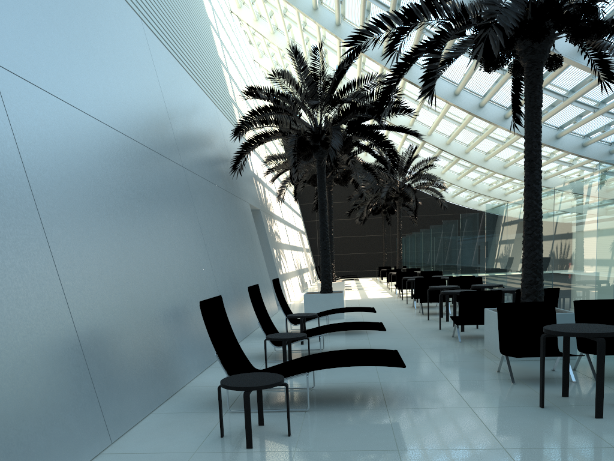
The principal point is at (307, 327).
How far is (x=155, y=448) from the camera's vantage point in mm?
4399

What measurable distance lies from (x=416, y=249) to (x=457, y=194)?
10.1 meters

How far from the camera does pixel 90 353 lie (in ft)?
15.0

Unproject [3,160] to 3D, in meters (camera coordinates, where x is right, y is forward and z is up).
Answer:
(-2.34, 4.03, 1.29)

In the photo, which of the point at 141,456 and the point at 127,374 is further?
the point at 127,374

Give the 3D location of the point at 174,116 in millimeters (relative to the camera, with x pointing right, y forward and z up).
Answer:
(-2391, 9411, 3808)

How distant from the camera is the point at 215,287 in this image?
925 cm

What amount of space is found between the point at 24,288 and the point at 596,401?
4.86 metres

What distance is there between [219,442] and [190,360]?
2736mm

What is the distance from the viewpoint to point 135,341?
18.1 ft

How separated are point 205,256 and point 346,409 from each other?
485 centimetres

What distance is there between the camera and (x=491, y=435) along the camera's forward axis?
14.4 ft

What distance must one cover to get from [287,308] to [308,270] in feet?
66.1

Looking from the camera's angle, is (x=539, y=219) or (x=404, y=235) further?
(x=404, y=235)

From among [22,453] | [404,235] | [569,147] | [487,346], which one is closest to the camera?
[22,453]

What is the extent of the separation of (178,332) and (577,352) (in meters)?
5.73

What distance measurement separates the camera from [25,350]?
372 centimetres

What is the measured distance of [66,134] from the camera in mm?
5171

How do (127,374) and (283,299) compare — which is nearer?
(127,374)

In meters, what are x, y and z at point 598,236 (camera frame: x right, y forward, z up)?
(3.89, 6.98, 1.22)

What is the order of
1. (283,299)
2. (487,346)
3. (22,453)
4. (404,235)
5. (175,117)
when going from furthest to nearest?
1. (404,235)
2. (283,299)
3. (175,117)
4. (487,346)
5. (22,453)

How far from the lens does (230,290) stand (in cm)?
1031

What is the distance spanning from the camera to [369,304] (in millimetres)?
16694
